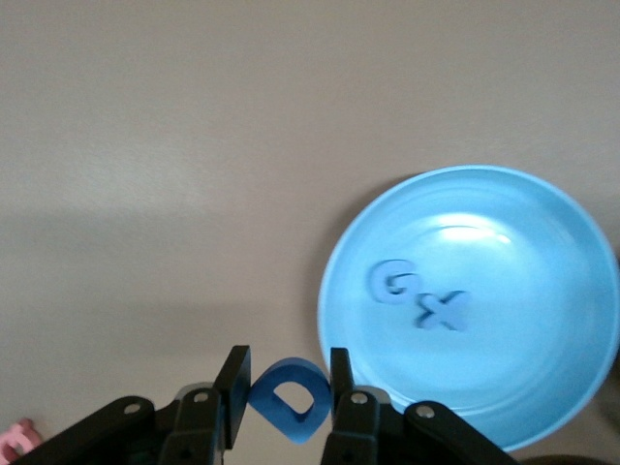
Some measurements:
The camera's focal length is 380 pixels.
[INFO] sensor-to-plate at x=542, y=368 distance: 27 centimeters
